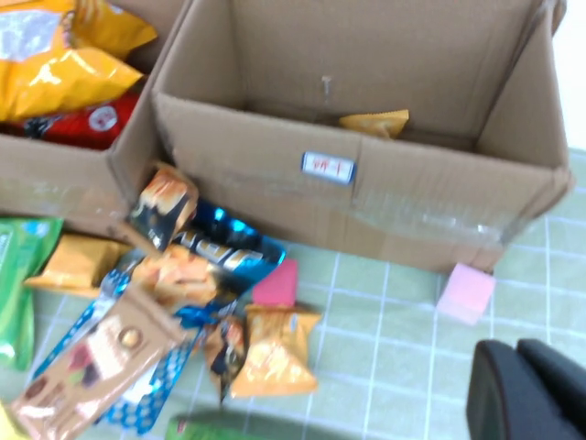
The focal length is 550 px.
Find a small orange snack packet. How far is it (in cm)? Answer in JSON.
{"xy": [375, 122], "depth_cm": 57.1}
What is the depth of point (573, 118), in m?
0.59
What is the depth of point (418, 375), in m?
0.49
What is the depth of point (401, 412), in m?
0.47
